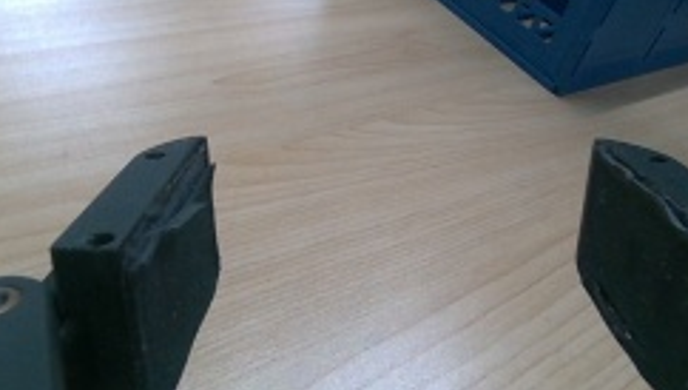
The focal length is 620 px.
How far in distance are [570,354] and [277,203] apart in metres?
0.132

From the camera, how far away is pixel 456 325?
0.235 meters

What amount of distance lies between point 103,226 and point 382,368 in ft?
0.510

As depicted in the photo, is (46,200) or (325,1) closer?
(46,200)

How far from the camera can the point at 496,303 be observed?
248 mm

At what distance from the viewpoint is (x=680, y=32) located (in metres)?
0.418

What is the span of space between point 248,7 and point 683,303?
13.31 inches

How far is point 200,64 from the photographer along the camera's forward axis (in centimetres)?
31.9

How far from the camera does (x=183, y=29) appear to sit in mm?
338

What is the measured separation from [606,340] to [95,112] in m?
0.238

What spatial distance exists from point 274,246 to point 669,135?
27.4cm

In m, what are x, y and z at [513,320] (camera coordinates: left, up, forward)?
(-0.067, -0.050, 0.243)

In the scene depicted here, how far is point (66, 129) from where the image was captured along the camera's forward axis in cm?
26.4

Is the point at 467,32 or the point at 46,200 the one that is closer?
the point at 46,200

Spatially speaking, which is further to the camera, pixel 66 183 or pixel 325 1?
pixel 325 1

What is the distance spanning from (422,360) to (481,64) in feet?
0.747

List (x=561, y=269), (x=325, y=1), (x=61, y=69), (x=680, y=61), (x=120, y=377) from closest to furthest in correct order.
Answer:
(x=120, y=377)
(x=561, y=269)
(x=61, y=69)
(x=325, y=1)
(x=680, y=61)

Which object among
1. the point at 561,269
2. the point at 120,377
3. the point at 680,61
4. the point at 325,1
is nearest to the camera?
the point at 120,377

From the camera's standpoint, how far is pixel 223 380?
199 millimetres

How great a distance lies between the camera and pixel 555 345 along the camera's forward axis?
23.9 cm

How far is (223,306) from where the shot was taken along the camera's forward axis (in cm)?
21.9

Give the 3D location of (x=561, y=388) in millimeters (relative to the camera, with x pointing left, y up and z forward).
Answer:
(-80, -71, 225)

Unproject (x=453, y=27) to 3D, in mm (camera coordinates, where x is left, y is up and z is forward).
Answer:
(-75, 114, 416)
